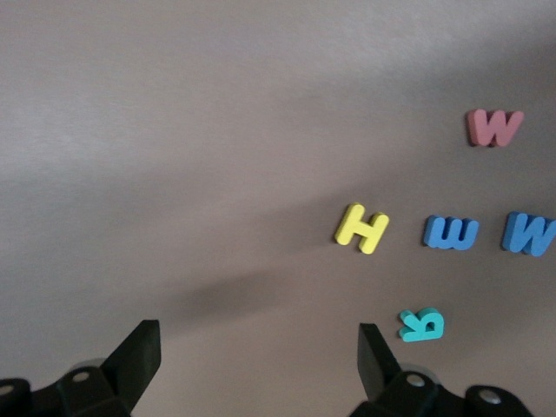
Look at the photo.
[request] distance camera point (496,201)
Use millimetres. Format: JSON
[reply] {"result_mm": 255}
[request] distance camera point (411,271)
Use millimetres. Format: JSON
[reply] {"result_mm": 265}
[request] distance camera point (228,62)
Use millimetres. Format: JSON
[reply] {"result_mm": 210}
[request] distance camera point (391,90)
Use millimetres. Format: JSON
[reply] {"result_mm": 225}
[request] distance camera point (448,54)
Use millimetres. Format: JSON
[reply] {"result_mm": 222}
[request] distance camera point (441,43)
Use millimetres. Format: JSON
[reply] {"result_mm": 219}
